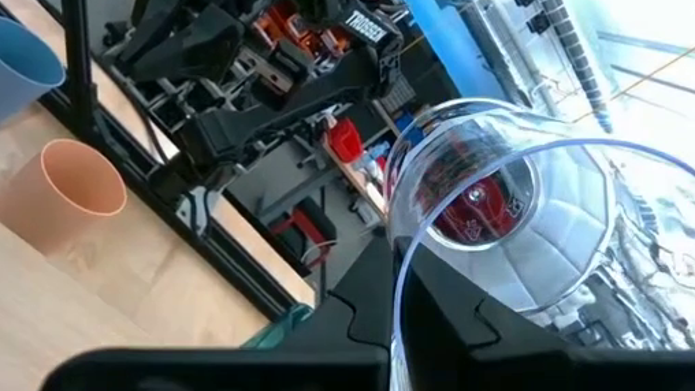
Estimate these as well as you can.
Query: The small orange cup located at (84, 193) is how far from the camera, in centimeters?
Result: It's 39.3 centimeters away.
Query: Say the depth of pixel (271, 295). Use centimeters.
Result: Depth: 75.2 centimeters.
Query: Need depth of pixel (130, 368) from the camera. Use centimeters.
Result: Roughly 3.5 centimeters from the viewpoint.
Query: please estimate depth for pixel (352, 22)
Use centimeters.
Result: Roughly 51.0 centimeters from the viewpoint.
Query: Is the camera closer to pixel (253, 242) than to pixel (96, 275)? Yes or no?
Result: No.
Query: Estimate the camera's range to pixel (60, 330). Use centimeters.
Result: Roughly 25.6 centimeters from the viewpoint.
